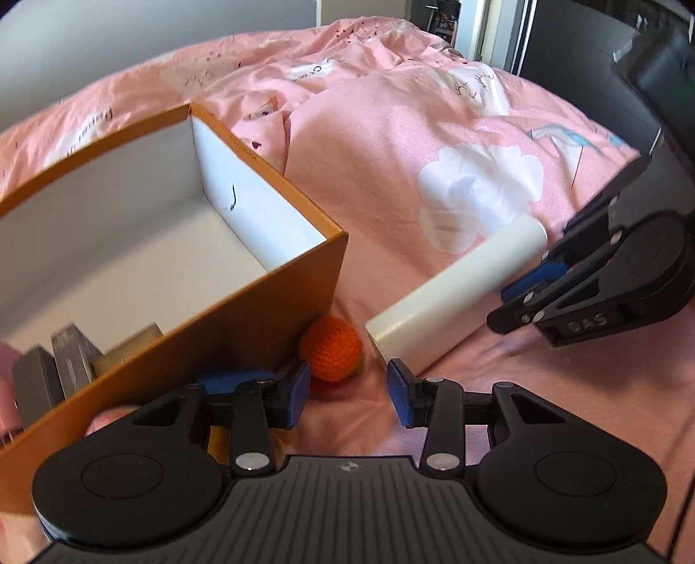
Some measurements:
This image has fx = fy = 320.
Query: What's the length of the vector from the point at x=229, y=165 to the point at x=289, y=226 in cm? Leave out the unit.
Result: 7.7
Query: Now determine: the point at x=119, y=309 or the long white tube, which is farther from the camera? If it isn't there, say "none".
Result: point at x=119, y=309
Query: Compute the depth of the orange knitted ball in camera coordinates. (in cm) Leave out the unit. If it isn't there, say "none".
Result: 18.5
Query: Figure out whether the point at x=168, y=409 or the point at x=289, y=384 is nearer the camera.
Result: point at x=168, y=409
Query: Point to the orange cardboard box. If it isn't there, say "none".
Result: x=243, y=321
